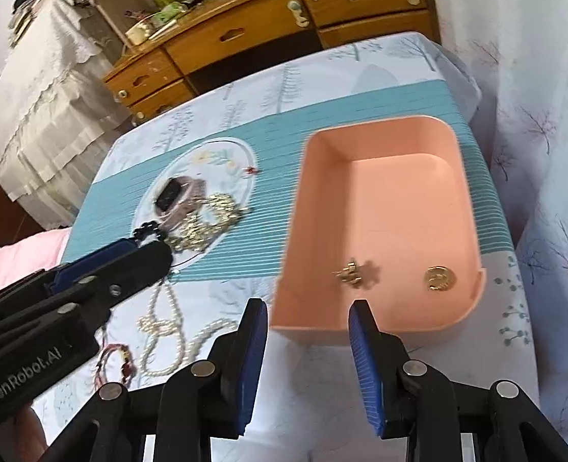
Say how much deeper pixel (238, 54) sits than pixel (110, 251). Round it. Reply in plain English.
Answer: Looks like 74 centimeters.
Need depth of pixel (533, 416) from the camera. Round it. Reply in plain English.
Answer: That's 5 centimeters.
What is the distance between the camera and pixel (330, 381)? Round it. Reply in plain English.
Answer: Looks like 20 centimeters.
What depth would a depth sensor at the camera report for pixel (387, 115)? Round it. Reply in plain English.
Answer: Estimated at 32 centimeters.
I'd like the distance from the camera to pixel (362, 117). Round it. Reply in plain English.
Answer: Its depth is about 33 centimeters.
Is pixel (133, 2) out past 200 centimeters from the camera? (Y/N)
Answer: N
